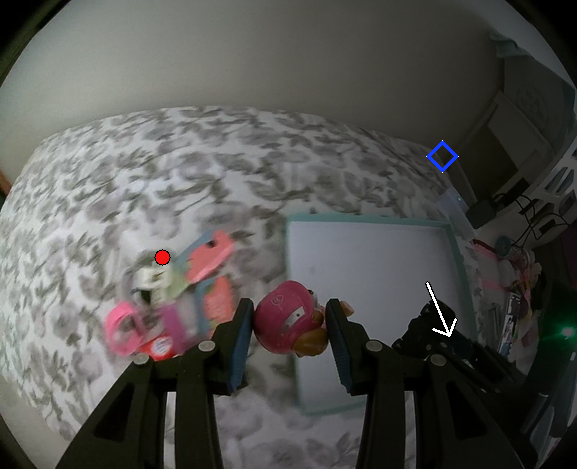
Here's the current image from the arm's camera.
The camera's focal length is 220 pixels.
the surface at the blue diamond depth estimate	20.1 in
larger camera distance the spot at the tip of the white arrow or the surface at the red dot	The surface at the red dot
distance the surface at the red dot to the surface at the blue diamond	29.0 in
